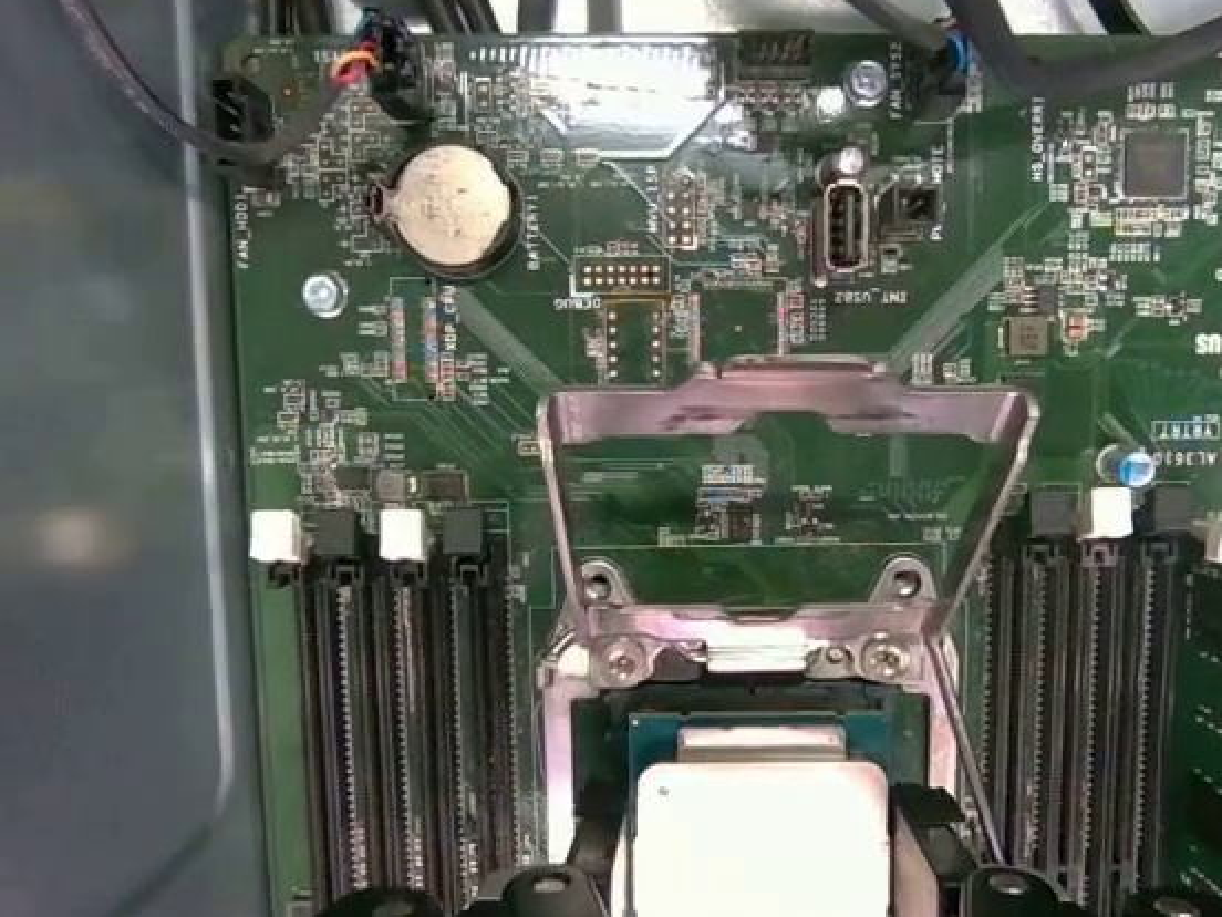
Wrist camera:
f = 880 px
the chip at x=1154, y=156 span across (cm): 1
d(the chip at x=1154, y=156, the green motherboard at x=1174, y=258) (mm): 18
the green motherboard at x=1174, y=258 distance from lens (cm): 16
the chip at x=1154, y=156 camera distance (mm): 155
